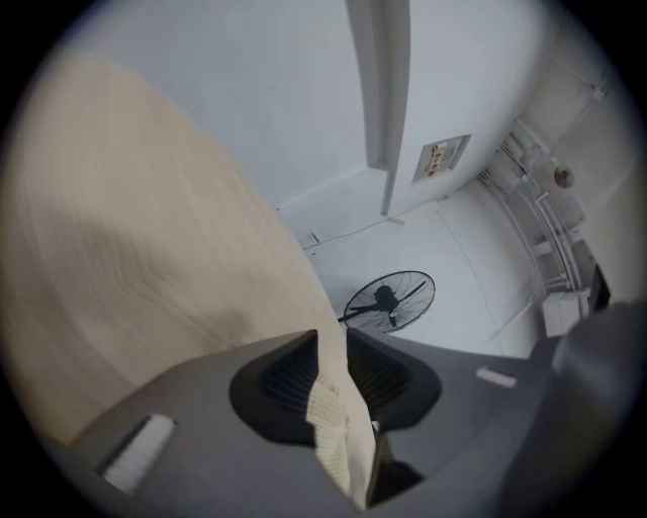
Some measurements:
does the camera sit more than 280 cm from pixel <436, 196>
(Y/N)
N

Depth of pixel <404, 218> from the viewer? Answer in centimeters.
Roughly 154.8 cm

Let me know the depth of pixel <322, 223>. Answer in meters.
Roughly 1.302 m

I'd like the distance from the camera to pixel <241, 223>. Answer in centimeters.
Roughly 24.8 cm

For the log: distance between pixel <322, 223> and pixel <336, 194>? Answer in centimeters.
Roughly 30.5 cm

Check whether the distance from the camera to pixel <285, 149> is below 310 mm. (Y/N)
N

